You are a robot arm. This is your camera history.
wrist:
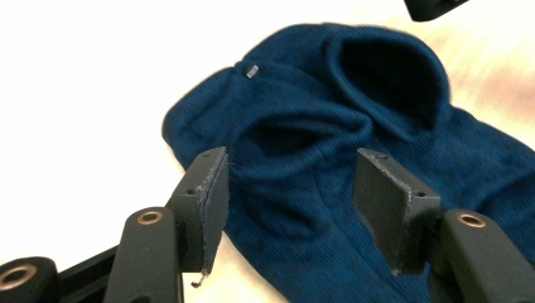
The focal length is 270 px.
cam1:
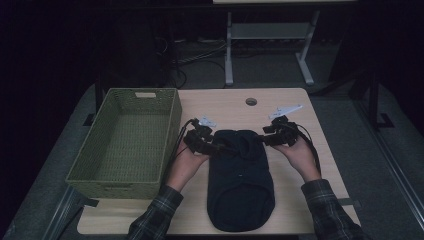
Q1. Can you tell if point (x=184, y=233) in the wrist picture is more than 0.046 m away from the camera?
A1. Yes

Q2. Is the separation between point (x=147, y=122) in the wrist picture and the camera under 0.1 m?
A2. No

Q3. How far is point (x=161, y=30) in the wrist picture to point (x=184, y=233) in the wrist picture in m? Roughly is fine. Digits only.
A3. 0.23

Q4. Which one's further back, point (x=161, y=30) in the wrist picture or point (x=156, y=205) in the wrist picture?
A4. point (x=161, y=30) in the wrist picture

